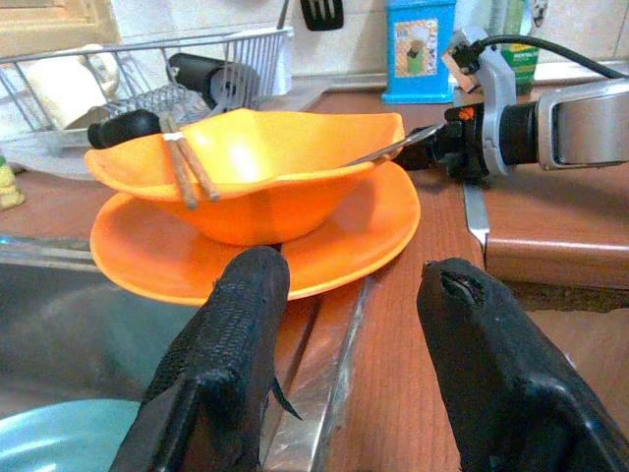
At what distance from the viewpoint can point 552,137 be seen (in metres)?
0.287

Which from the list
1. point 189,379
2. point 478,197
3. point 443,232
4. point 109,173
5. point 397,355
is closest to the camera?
point 189,379

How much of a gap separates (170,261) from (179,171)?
0.208ft

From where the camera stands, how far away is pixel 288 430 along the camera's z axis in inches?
6.01

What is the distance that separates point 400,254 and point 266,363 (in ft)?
0.625

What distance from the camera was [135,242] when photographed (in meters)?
0.246

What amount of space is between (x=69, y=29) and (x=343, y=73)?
462 mm

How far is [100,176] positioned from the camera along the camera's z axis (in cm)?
20.3

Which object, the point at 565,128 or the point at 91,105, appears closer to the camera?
the point at 565,128

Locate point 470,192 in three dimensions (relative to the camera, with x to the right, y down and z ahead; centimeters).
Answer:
(12.5, -3.6, 32.6)

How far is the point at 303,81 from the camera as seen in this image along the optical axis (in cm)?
75.9

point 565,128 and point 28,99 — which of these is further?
point 28,99

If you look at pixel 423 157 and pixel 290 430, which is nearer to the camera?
pixel 290 430

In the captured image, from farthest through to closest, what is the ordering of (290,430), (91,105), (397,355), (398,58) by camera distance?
1. (398,58)
2. (91,105)
3. (397,355)
4. (290,430)

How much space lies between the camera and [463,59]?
0.299m

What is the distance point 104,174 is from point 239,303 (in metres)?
0.174

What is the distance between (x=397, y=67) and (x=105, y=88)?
0.421m

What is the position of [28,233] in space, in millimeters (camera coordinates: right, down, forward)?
(-242, -2, 331)

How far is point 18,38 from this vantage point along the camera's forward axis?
52.9 centimetres

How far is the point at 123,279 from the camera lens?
7.94 inches

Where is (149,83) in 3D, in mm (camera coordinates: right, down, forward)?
(-309, -281, 729)

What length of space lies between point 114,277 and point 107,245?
1.53 inches

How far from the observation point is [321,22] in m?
0.733
